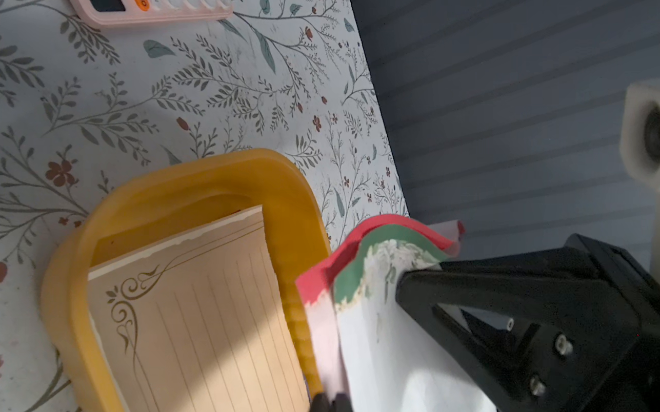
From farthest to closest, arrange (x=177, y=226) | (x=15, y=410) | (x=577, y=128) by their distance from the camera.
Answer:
(x=577, y=128)
(x=177, y=226)
(x=15, y=410)

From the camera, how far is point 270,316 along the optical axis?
0.257m

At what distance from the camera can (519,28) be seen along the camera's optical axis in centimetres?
52.3

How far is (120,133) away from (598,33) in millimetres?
600

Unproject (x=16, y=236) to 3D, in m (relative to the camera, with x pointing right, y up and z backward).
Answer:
(-0.142, -0.013, -0.155)

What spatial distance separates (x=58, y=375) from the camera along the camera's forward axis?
159mm

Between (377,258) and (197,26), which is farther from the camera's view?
(197,26)

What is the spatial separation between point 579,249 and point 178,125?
24.2 cm

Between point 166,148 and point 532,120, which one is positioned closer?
point 166,148

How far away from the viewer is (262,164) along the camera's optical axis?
215mm

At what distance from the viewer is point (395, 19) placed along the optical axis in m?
0.592

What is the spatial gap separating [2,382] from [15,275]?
42 mm

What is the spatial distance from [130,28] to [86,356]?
7.43 inches

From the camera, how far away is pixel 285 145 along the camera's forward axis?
33.8cm

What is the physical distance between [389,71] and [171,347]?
559 millimetres

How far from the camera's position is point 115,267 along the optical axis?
6.91 inches

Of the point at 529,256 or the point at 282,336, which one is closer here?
the point at 529,256

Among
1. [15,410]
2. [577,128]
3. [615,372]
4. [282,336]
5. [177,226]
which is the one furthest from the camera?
[577,128]

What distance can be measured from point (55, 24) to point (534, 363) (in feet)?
0.900

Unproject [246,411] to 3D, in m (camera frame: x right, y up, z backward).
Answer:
(-0.056, -0.130, -0.228)

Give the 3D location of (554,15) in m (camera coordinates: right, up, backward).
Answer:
(0.320, 0.254, -0.500)

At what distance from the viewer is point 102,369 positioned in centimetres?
11.8

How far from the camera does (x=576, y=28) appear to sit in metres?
0.494
